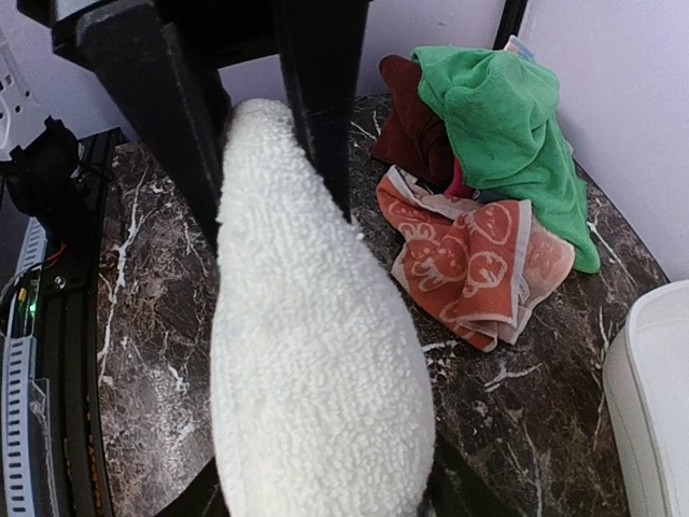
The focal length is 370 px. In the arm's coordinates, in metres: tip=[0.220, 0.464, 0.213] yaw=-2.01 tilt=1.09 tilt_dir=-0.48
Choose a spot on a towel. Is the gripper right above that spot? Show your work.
Towel: pixel (477, 264)
Where the gripper would land: (335, 446)
Gap right in the image ≈ 0.132 m
Gap up in the image ≈ 0.165 m
Image right, in the arm's axes = (cos(yaw), sin(yaw)) = (cos(-2.01), sin(-2.01)) = (-0.425, -0.905)
Image up, in the arm's axes = (-sin(yaw), cos(yaw)) = (0.905, -0.425)
Move = gap right × image right + gap up × image up = 0.132 × (-0.425, -0.905) + 0.165 × (0.905, -0.425) = (0.093, -0.190) m
New position = tip + move = (0.220, 0.464) + (0.093, -0.190) = (0.313, 0.274) m
Length of the move = √(0.093² + (-0.190)²) = 0.212 m
Lined up (within 0.02 m)? 0.212 ≥ 0.02, so no
